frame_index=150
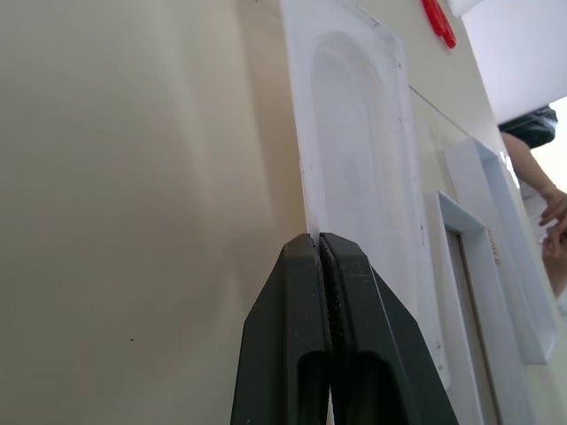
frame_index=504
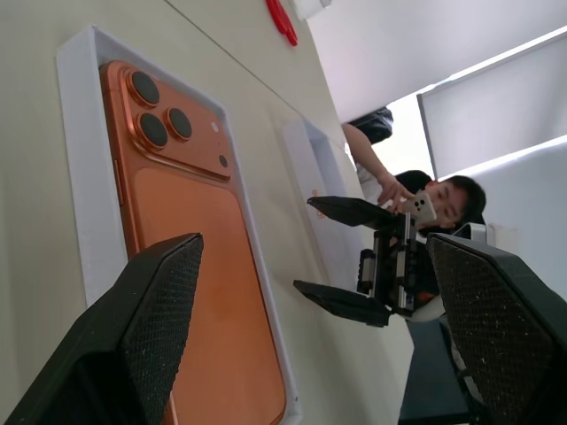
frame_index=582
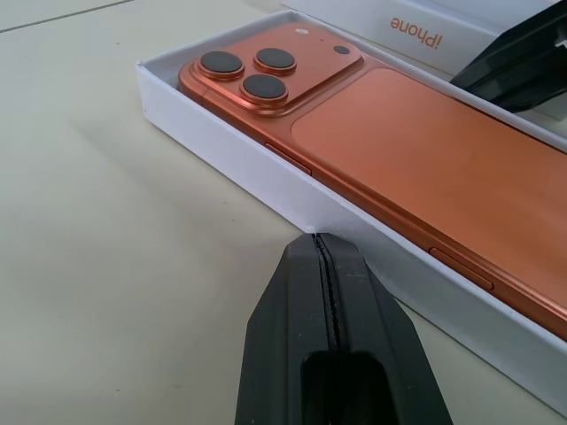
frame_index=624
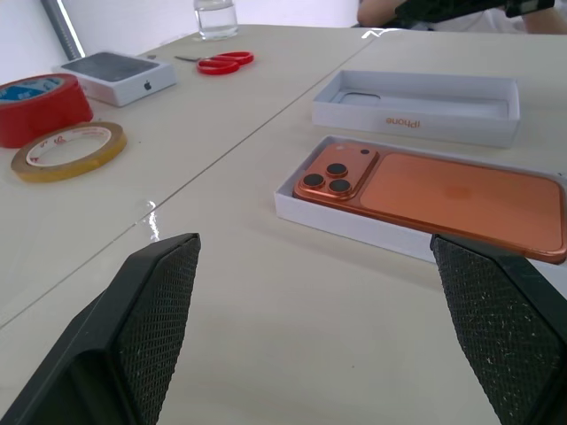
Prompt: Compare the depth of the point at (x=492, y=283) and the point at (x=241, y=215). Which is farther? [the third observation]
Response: the point at (x=241, y=215)

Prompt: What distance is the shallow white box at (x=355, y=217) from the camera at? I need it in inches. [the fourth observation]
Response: 8.3 inches

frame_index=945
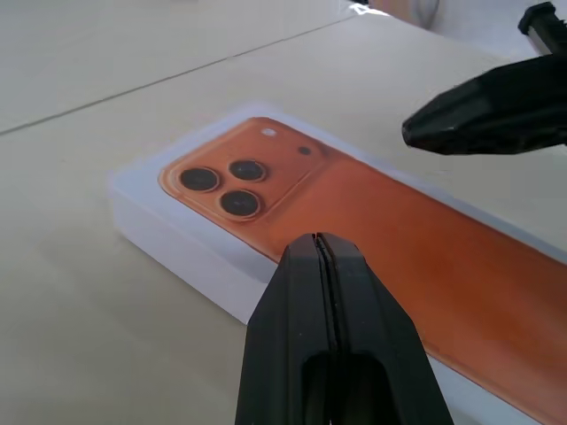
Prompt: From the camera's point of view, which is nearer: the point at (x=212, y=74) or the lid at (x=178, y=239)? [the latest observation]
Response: the lid at (x=178, y=239)

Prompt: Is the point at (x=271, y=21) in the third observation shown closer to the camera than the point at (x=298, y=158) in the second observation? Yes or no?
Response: yes

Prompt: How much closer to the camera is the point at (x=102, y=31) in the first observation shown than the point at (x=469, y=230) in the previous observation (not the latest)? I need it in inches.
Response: 4.0 inches

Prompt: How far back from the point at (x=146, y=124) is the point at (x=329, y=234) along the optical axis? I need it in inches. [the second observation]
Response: 8.5 inches

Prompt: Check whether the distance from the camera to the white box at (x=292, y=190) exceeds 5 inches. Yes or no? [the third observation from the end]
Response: no

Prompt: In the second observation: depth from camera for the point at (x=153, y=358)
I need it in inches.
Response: 2.7 inches

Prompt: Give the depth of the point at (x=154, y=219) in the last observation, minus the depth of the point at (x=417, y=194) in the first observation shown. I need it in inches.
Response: -2.3 inches

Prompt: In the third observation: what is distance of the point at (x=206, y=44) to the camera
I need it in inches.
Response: 4.9 inches

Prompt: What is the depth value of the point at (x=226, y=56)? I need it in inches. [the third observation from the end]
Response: 4.5 inches

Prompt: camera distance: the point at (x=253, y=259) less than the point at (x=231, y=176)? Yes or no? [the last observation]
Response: yes

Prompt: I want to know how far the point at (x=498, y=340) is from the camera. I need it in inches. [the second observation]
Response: 2.7 inches

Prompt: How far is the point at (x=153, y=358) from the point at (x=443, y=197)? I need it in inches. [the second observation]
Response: 46.8 inches

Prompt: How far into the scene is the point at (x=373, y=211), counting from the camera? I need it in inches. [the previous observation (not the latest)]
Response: 8.4 inches

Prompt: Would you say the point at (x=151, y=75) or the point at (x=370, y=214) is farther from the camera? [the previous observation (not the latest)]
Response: the point at (x=151, y=75)

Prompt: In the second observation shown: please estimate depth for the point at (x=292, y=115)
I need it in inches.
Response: 16.8 inches

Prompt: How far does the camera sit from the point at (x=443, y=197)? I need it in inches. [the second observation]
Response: 44.2 inches

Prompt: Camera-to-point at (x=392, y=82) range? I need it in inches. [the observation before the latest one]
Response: 14.9 inches

